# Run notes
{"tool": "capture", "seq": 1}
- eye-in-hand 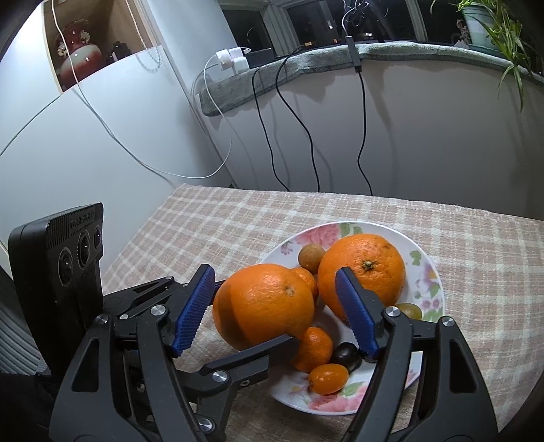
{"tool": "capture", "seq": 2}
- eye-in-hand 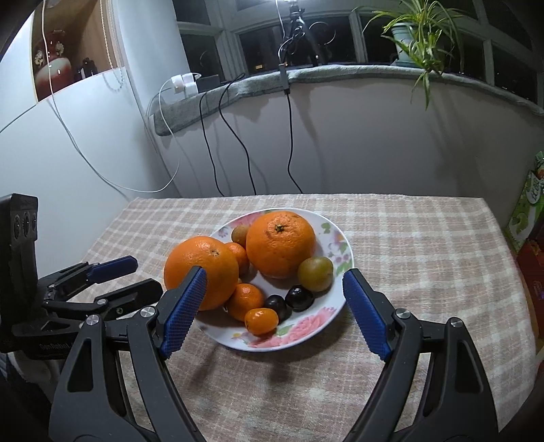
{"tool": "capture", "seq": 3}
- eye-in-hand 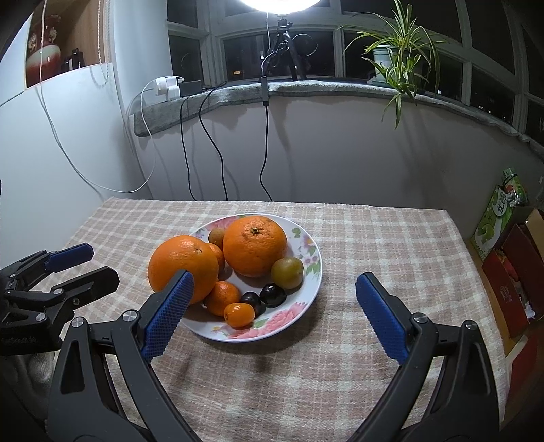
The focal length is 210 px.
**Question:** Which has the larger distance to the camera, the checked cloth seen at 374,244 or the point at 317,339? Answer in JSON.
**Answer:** {"estimate": "checked cloth seen at 374,244"}

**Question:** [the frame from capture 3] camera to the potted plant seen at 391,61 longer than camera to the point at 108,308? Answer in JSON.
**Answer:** {"estimate": true}

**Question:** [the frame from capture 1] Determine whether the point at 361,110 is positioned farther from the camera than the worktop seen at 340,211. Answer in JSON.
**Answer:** {"estimate": true}

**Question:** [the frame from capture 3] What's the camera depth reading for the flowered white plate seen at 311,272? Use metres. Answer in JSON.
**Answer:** {"estimate_m": 0.210}

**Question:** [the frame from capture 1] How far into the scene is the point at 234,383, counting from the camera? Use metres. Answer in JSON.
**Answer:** {"estimate_m": 0.072}

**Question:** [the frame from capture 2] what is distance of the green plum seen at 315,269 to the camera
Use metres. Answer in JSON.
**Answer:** {"estimate_m": 0.176}

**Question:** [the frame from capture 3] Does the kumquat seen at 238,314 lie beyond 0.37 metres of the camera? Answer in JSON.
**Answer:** {"estimate": false}

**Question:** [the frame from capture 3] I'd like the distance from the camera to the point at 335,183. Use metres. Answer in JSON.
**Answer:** {"estimate_m": 0.514}

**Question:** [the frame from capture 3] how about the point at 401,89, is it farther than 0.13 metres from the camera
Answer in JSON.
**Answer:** {"estimate": true}

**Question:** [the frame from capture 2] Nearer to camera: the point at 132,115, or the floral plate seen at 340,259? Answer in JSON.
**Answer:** {"estimate": "floral plate seen at 340,259"}

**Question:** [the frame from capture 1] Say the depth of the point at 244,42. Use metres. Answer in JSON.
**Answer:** {"estimate_m": 0.702}

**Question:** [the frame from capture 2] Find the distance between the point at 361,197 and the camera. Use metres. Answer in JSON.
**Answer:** {"estimate_m": 0.306}

